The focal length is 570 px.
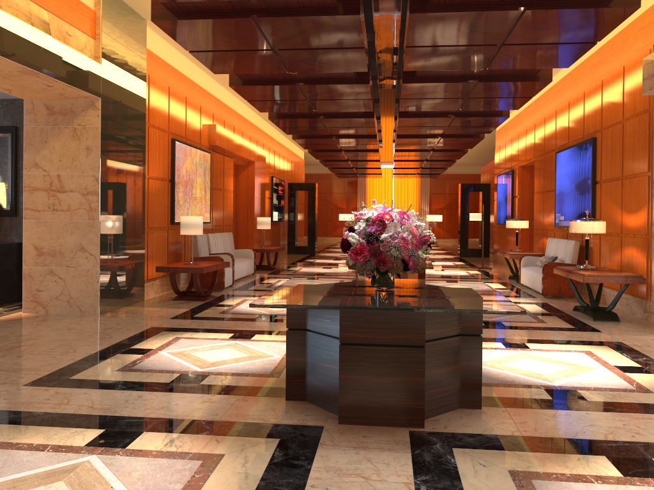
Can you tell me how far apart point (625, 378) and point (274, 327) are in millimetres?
3565

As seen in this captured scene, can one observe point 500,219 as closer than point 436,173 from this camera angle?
Yes

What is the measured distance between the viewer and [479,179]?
30358mm

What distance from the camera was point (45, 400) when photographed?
384 centimetres

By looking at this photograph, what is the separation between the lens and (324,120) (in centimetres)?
1172

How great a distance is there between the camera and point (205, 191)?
11.2m

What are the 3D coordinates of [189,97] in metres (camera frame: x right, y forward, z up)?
(-2.54, 10.46, 2.31)

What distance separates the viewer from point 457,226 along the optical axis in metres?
30.5

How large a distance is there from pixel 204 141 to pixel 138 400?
8.00 meters

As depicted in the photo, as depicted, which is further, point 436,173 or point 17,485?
point 436,173

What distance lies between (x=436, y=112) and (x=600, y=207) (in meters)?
3.74

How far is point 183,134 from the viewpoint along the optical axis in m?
10.1

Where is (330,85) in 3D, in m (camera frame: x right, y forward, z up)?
(0.05, 8.62, 2.08)

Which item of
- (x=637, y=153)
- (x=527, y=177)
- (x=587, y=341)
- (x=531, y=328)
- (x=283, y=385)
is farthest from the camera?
(x=527, y=177)

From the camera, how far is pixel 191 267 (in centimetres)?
811

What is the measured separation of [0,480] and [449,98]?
835 cm

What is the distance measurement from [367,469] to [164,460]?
1.04 metres

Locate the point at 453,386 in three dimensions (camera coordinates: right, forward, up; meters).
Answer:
(0.83, 3.71, -1.08)

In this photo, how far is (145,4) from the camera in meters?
7.77

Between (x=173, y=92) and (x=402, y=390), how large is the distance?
765 centimetres

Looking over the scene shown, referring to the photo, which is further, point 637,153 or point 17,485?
point 637,153

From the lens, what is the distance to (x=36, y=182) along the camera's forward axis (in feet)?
23.6

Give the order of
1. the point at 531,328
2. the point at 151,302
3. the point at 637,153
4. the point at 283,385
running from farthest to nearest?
the point at 151,302 → the point at 637,153 → the point at 531,328 → the point at 283,385
